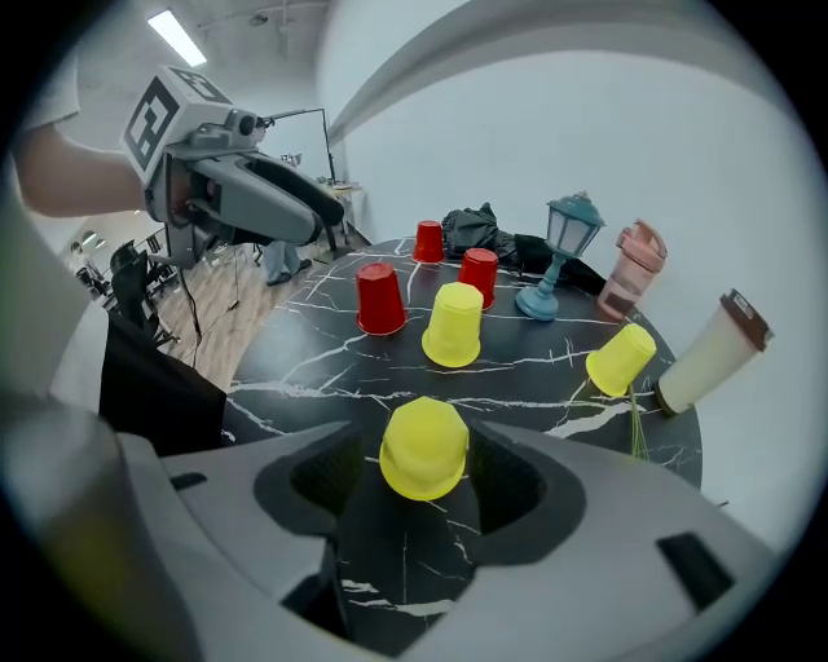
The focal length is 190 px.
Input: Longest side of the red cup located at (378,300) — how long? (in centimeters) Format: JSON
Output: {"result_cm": 9.7}
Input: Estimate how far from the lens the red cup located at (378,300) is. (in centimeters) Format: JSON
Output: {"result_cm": 23.4}
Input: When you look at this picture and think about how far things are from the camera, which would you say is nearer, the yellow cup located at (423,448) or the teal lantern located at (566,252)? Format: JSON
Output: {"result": "yellow cup"}
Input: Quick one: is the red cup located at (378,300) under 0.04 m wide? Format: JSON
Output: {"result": false}
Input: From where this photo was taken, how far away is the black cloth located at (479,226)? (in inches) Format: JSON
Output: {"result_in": 16.1}
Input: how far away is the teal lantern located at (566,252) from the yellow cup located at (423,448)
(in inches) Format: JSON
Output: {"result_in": 11.1}
